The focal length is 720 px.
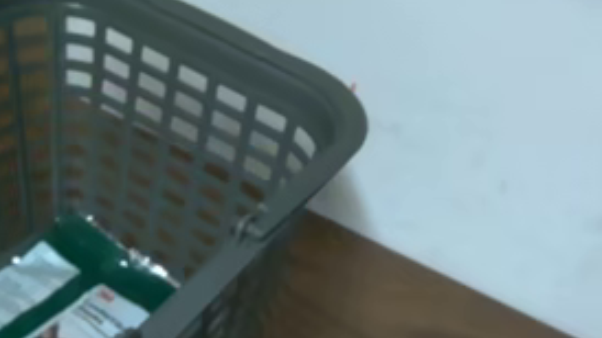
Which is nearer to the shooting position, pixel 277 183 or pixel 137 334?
pixel 137 334

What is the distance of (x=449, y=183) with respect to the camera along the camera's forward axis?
2.387 feet

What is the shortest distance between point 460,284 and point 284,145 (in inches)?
13.46

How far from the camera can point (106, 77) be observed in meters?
0.594

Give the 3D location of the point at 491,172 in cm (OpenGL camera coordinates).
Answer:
(19.0, -0.3, -69.9)

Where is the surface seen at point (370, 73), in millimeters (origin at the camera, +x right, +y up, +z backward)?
(70, 95, -710)

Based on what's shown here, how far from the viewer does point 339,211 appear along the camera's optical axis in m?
0.813

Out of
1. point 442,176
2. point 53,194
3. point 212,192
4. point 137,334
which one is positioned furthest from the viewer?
point 442,176

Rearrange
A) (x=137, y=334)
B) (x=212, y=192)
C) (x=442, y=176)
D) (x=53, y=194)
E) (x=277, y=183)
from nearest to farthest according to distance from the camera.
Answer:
(x=137, y=334) → (x=277, y=183) → (x=212, y=192) → (x=53, y=194) → (x=442, y=176)

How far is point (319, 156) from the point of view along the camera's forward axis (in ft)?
1.415

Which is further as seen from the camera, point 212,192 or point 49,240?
point 49,240

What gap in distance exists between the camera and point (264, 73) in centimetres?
51.1

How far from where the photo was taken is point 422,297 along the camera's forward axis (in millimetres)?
749

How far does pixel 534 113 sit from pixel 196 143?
0.309 meters

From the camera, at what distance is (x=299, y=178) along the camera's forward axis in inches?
16.32

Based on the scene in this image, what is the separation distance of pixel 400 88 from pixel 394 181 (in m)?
0.107

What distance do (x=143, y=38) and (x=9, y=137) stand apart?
142 millimetres

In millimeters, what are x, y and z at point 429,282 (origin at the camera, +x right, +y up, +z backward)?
(141, -124, -768)

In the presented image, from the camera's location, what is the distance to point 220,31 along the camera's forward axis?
53.0cm

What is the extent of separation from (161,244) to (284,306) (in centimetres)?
13.9

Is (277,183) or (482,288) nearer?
(277,183)

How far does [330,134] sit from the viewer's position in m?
0.463

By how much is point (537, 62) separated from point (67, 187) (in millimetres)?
439
